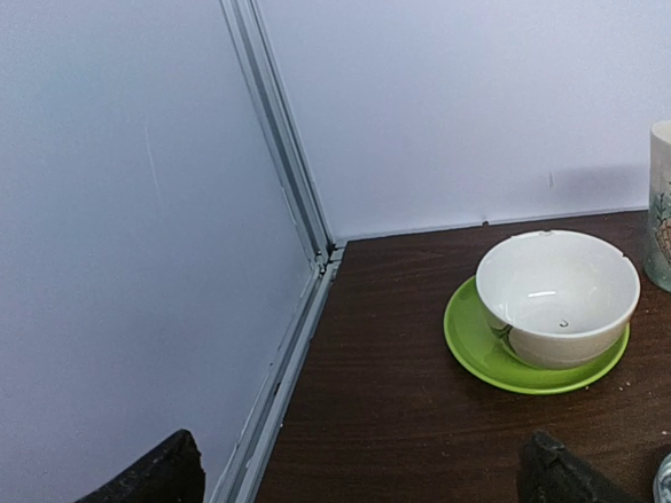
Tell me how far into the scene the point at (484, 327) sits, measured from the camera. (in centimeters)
28.6 cm
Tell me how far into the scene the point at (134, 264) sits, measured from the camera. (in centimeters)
24.0 cm
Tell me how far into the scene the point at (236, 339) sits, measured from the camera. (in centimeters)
34.0 cm
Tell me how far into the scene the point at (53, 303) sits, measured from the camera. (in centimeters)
17.4 cm
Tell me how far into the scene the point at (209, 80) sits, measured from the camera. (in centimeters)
34.3 cm
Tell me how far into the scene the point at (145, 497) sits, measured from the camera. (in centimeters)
6.4 cm
